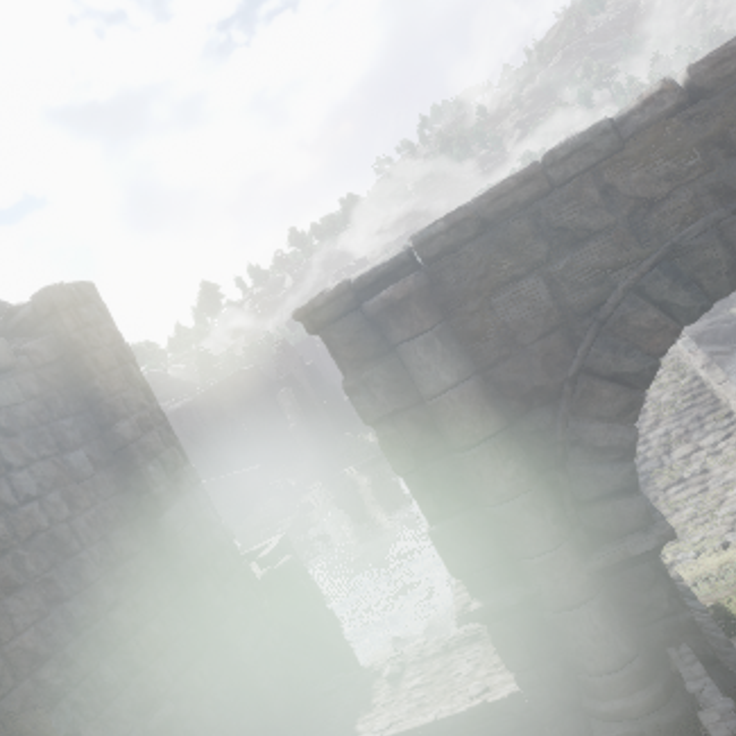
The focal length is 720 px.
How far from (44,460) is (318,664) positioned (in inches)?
238

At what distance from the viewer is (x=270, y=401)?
2023 inches

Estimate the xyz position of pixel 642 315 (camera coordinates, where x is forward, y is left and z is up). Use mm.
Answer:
(7653, -2541, 460)

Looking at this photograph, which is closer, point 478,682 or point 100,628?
point 100,628

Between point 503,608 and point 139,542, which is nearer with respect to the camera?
point 503,608

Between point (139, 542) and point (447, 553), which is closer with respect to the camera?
point (447, 553)

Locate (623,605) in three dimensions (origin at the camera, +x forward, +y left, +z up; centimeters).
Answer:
(799, -256, -250)

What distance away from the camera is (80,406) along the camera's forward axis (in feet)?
31.8

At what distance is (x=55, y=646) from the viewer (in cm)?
736

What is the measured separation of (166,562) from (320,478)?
30.6 m

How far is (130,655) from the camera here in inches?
328

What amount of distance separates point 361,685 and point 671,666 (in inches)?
178

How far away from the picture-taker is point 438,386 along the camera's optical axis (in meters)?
7.64

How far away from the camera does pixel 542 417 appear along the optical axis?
7.88 metres

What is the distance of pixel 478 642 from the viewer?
395 inches

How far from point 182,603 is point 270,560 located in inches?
114

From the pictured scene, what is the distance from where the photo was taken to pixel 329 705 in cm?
1030

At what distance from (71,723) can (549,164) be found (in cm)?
748

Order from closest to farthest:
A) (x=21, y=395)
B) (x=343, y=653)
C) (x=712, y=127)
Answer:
(x=712, y=127) < (x=21, y=395) < (x=343, y=653)

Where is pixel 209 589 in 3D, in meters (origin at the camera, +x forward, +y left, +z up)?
(9.92, 2.29, -3.19)

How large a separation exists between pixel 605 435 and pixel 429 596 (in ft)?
54.5

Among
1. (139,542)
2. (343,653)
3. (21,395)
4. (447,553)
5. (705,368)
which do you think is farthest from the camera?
(705,368)

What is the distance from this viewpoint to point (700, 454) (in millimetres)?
18255
